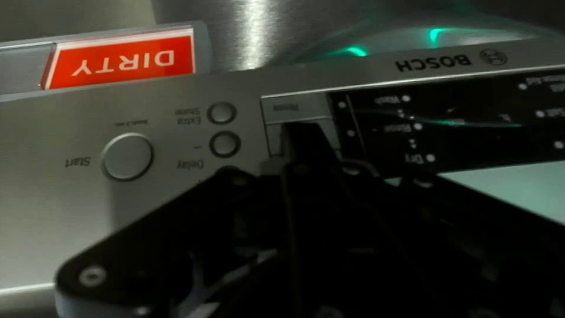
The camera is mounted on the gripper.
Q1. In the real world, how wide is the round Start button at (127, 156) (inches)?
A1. 0.9in

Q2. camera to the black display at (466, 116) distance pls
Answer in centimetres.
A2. 18.6cm

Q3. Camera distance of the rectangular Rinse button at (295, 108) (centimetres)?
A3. 19.3cm

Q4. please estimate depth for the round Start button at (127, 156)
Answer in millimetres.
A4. 184mm

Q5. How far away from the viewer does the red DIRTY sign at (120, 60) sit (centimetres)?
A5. 23.7cm

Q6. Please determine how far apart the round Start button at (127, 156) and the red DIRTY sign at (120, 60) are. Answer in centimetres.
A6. 7.2cm

